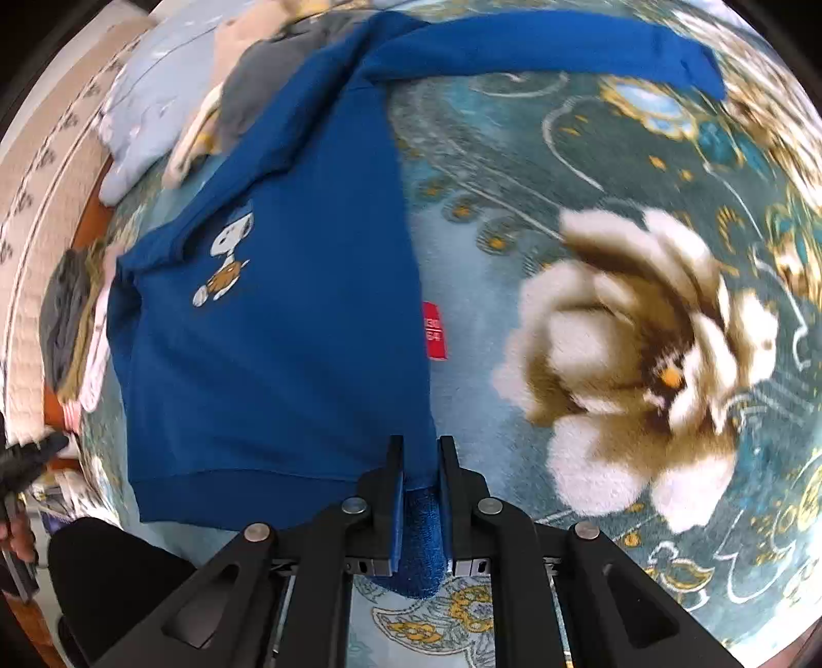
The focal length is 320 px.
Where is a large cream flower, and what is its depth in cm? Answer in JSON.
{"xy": [642, 360], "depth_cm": 11.9}
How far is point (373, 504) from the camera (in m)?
0.080
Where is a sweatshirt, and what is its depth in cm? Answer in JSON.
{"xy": [288, 329], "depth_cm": 18.3}
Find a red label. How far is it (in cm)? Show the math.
Position in the image: (434, 332)
Endpoints: (432, 303), (437, 361)
Size in pixels = sqrt((437 - 432)^2 + (361 - 303)^2) = 58 px
Physical size: about 3.0 cm
Distance = focal length * physical size / size in pixels = 320 * 3.0 / 58 = 16.6 cm
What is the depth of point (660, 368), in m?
0.115
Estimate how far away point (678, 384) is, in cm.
11.1
